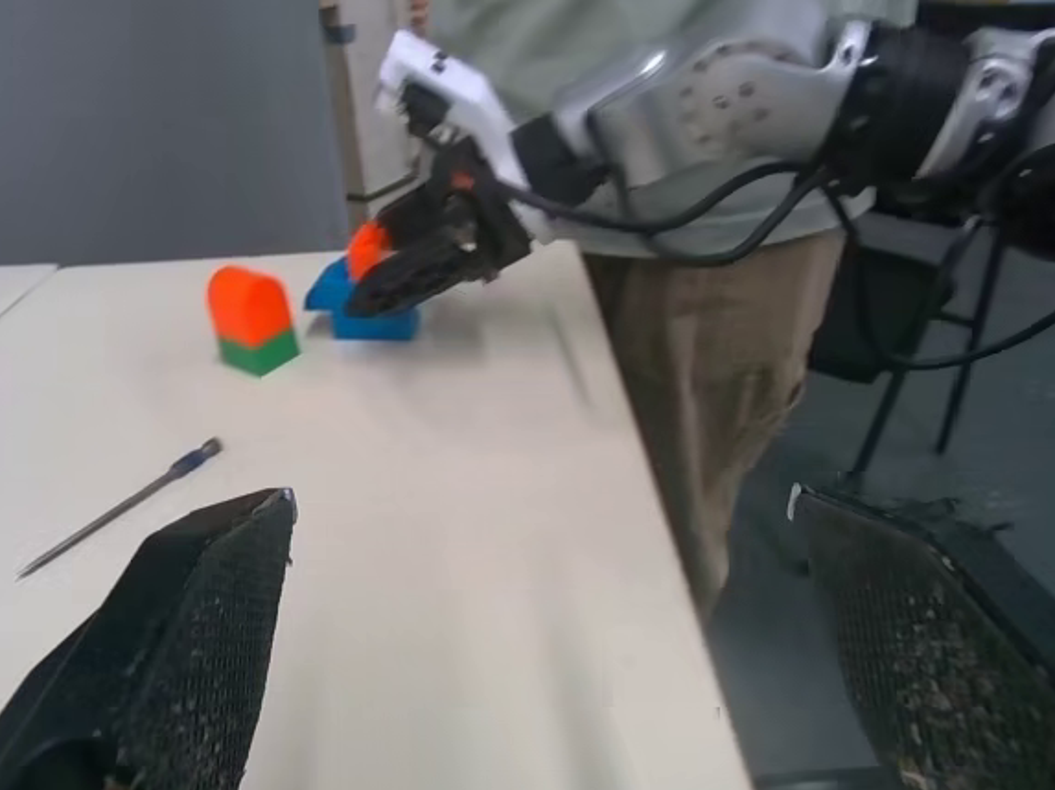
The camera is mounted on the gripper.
Question: Is the orange-and-green block near [249, 302] more than 3 inches wide, edge to edge? True or false?
Answer: false

Question: Estimate the distance between the camera and the screwdriver near [199, 455]. Reply in plain English.
Answer: The estimated depth of the screwdriver near [199, 455] from the camera is 13.2 inches.

Question: dist the screwdriver near [199, 455] to the orange-and-green block near [249, 302]? Reply in plain English.
Answer: distance from the screwdriver near [199, 455] to the orange-and-green block near [249, 302] is roughly 3.5 inches

Question: How far away from the viewer does the orange-and-green block near [249, 302] sit? Reply in plain English.
Answer: The orange-and-green block near [249, 302] lies at roughly 14.8 inches from the camera.

